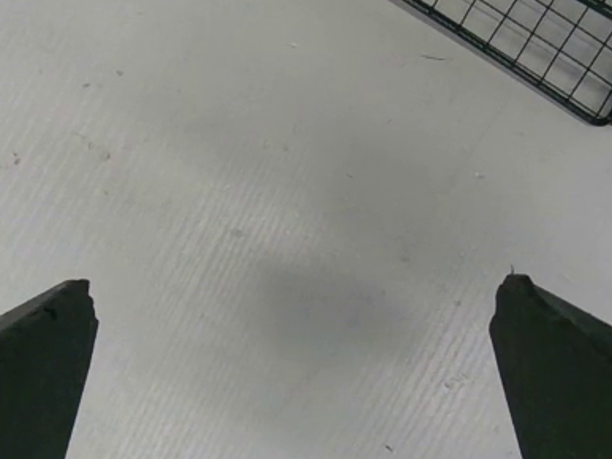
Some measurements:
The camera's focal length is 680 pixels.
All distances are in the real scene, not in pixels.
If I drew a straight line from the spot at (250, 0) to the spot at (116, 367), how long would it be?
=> I'd say 7.1 in.
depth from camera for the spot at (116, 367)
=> The depth is 12.2 in.
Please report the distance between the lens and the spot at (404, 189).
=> 12.2 in.
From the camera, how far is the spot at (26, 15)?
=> It's 12.5 in away.
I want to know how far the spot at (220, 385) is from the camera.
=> About 12.2 in from the camera.
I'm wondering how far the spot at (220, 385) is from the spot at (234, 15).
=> Approximately 6.7 in.
